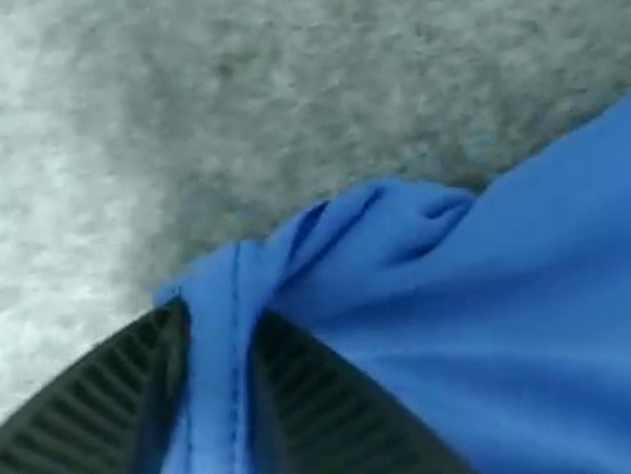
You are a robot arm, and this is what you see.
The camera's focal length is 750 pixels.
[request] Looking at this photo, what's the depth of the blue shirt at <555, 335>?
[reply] 5.1 in.
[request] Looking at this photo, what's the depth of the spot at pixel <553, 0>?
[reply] 5.1 in.
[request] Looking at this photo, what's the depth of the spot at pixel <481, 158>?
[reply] 5.5 in.
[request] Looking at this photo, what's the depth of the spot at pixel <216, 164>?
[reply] 5.4 in.
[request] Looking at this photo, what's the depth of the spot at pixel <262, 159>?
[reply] 5.4 in.
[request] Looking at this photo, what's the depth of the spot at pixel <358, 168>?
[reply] 5.4 in.
